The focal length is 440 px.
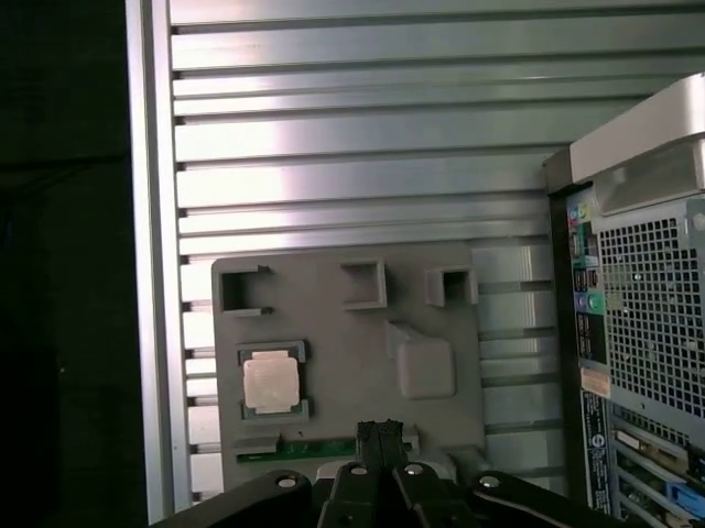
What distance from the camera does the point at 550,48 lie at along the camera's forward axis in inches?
14.84

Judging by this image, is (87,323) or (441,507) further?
(87,323)

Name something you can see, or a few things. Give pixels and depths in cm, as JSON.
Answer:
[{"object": "fixture plate", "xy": [331, 320], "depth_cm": 36.2}]

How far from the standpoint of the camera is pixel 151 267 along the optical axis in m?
0.367

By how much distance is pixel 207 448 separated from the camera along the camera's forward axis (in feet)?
1.194

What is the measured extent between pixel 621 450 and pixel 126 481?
125.3cm

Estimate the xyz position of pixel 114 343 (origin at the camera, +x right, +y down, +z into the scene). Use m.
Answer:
(-0.650, 0.203, 1.188)

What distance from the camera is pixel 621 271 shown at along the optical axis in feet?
0.964

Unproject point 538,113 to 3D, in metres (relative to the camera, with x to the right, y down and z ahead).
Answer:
(0.162, -0.136, 0.376)

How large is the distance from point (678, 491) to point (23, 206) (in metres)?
1.486

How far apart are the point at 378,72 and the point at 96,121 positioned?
113.9 cm

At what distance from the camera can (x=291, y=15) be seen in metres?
0.374

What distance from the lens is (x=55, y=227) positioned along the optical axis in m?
1.199

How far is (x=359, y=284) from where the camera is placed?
363 millimetres

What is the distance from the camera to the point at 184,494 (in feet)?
1.186

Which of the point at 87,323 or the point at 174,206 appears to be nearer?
the point at 174,206

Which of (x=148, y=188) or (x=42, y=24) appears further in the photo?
(x=42, y=24)

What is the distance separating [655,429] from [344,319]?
0.227 m
